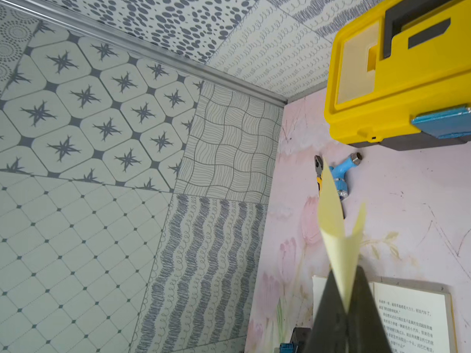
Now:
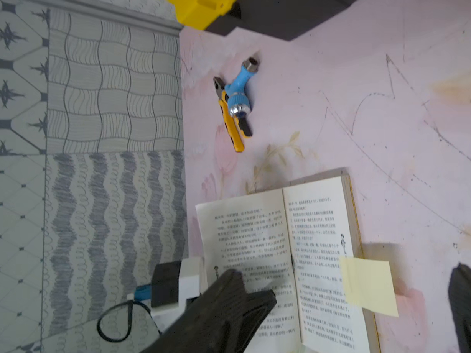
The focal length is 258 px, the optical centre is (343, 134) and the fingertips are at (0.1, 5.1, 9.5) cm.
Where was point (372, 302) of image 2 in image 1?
out of view
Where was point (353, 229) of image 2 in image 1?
out of view
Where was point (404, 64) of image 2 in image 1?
out of view
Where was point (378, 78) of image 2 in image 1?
out of view
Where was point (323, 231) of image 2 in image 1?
[417, 344]
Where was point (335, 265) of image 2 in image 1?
out of view
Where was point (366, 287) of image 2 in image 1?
out of view
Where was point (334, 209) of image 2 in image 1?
[434, 325]
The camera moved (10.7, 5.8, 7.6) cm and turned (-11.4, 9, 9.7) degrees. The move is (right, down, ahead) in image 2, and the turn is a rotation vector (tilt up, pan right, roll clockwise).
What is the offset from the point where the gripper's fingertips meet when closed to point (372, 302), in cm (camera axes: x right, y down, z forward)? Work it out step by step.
Same point in image 1: out of view, so can't triangulate
Depth by eye ≈ 29.0 cm
Right of the camera ≈ 3.3 cm
Down from the camera ≈ 17.6 cm
From the fingertips = (right, down, depth) − fingertips = (3.3, 17.6, 29.0) − (0.1, 5.1, 9.5) = (3.2, 12.5, 19.5) cm
If I closed now, would that point be between the fingertips? no
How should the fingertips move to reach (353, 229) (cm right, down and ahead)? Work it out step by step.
Same point in image 1: out of view, so can't triangulate
Depth by eye ≈ 31.8 cm
Right of the camera ≈ 1.3 cm
Down from the camera ≈ 10.9 cm
From the fingertips = (right, down, depth) − fingertips = (1.3, 10.9, 31.8) − (0.1, 5.1, 9.5) = (1.2, 5.8, 22.3) cm
If I closed now, would that point be between the fingertips? no
